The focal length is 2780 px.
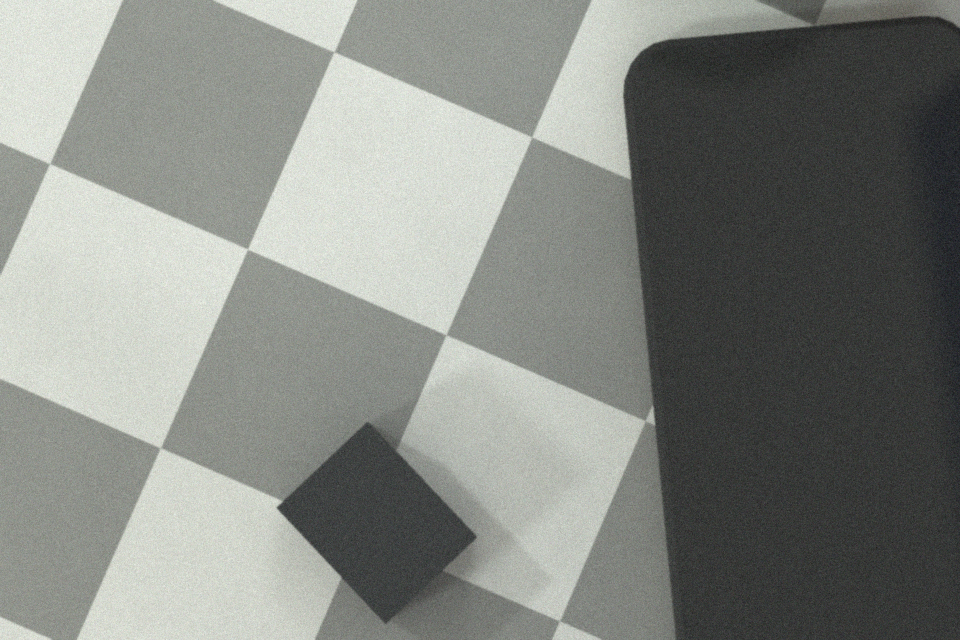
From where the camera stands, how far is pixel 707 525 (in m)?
0.578

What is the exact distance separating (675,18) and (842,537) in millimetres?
115

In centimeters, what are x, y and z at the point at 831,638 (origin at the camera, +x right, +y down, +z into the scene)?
(7.3, 6.6, 57.7)

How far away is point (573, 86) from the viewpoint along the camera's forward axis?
592mm

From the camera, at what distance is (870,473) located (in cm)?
57.9

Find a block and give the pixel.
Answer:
(376, 522)

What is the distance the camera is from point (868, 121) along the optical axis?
0.583 m

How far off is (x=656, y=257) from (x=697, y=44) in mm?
46

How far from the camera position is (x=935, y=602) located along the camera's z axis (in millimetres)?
577

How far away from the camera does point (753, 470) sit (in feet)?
1.899

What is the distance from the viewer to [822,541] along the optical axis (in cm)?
57.8

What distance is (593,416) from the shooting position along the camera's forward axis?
1.928 feet

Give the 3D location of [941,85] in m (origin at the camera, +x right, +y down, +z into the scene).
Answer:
(0.097, -0.049, 0.584)

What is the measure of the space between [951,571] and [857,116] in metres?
0.097

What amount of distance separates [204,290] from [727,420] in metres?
0.114
